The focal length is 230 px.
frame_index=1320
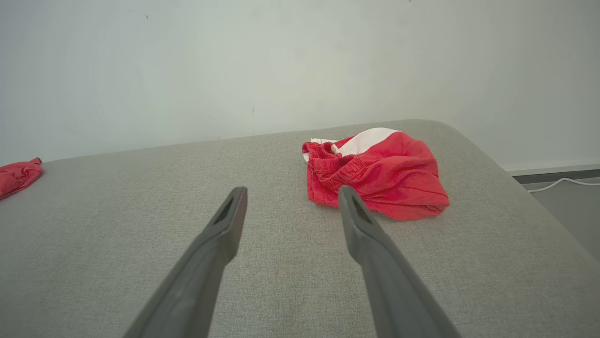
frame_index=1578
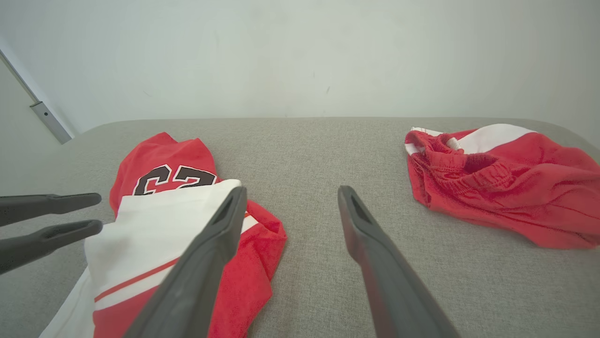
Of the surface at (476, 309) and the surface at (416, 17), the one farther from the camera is the surface at (416, 17).
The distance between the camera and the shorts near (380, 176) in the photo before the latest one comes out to 242 mm.
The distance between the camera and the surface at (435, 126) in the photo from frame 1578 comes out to 363 mm.
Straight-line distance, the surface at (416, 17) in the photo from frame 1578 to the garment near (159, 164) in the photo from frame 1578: 501 mm.
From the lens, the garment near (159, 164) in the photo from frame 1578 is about 265 mm away.
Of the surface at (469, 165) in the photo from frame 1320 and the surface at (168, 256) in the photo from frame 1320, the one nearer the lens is the surface at (168, 256) in the photo from frame 1320.
